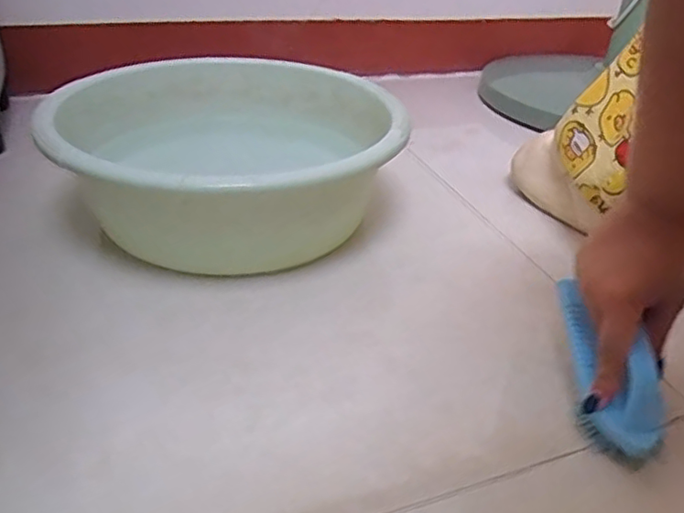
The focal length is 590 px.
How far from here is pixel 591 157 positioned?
56.7 cm

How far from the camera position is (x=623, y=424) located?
370 mm

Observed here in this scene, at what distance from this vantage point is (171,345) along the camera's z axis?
0.465 m

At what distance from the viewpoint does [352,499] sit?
1.158 ft

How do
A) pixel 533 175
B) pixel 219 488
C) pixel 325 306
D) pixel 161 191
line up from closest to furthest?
pixel 219 488 → pixel 161 191 → pixel 325 306 → pixel 533 175

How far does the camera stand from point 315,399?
0.416 m

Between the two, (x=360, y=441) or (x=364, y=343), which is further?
(x=364, y=343)

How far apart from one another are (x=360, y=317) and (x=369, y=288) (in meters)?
0.045

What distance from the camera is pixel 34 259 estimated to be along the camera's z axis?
55.6cm

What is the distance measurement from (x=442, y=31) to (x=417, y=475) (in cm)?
87.7

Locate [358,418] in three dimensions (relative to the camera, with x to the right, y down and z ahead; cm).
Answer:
(1.1, 11.1, 40.5)

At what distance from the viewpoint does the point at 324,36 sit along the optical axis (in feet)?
3.223

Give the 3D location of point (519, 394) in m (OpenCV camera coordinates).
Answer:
(0.130, 0.101, 0.430)

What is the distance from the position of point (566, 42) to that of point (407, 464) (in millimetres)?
1005

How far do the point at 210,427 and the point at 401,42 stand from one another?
0.823 metres

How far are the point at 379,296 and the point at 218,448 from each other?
20.6cm

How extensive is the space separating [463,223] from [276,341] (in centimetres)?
26.9

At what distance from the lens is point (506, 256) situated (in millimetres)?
580

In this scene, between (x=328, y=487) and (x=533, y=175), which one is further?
(x=533, y=175)

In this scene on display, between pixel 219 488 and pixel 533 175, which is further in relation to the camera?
pixel 533 175

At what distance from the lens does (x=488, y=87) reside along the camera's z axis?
1.016 m

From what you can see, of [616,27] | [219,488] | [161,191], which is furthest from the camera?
[616,27]

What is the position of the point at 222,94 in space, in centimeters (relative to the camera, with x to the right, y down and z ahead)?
(-14.1, -19.1, 70.8)
